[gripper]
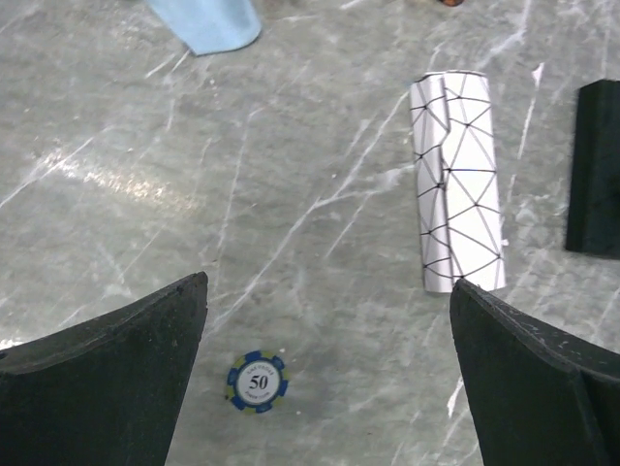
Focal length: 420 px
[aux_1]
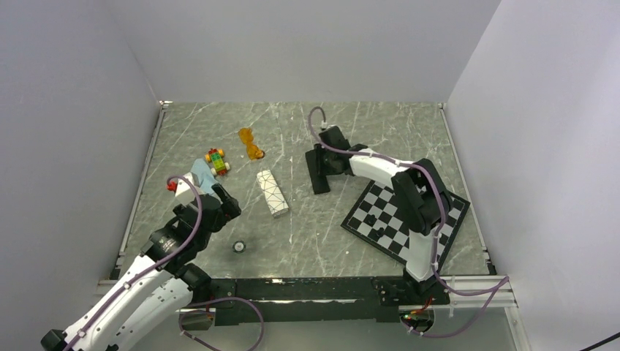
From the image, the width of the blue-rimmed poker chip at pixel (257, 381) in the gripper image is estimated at 0.04 m.
